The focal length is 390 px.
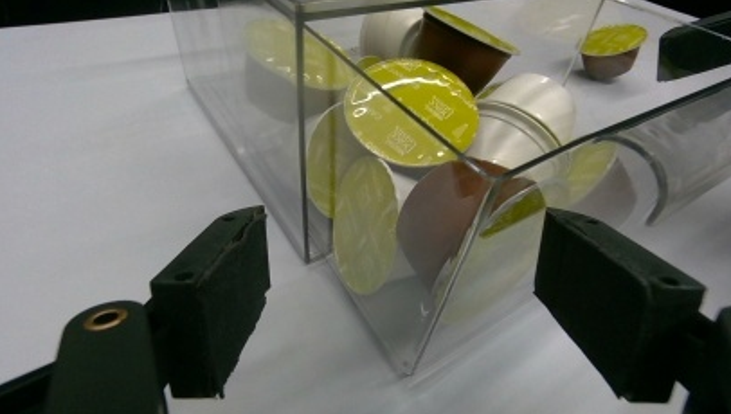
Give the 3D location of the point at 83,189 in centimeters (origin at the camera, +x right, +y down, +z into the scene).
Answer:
(-14.9, -0.9, 20.4)

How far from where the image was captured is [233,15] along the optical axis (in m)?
0.148

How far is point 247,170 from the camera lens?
21.7 centimetres

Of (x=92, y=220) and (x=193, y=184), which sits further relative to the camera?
(x=193, y=184)

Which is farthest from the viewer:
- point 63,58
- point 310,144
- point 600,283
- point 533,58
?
point 63,58

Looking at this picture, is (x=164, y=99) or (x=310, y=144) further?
(x=164, y=99)

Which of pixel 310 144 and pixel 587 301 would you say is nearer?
pixel 587 301

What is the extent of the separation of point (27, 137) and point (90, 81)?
68 millimetres

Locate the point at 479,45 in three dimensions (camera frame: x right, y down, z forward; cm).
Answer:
(5.2, -7.4, 17.9)

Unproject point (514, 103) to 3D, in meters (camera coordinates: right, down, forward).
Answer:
(0.064, -0.045, 0.169)

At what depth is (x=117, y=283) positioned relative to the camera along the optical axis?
167 millimetres

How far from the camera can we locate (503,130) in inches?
6.45

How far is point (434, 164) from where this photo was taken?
0.300ft

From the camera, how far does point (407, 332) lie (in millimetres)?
133

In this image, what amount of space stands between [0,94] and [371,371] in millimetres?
300

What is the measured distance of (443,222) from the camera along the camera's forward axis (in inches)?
3.81

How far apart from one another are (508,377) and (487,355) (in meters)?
0.011

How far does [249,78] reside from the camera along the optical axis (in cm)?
15.6

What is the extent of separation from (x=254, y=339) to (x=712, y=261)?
0.238 meters

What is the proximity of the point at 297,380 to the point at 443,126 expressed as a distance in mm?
112

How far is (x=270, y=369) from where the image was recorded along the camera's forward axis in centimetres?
14.8

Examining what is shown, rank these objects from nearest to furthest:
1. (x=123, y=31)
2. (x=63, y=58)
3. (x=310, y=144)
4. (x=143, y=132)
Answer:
(x=310, y=144) → (x=143, y=132) → (x=63, y=58) → (x=123, y=31)
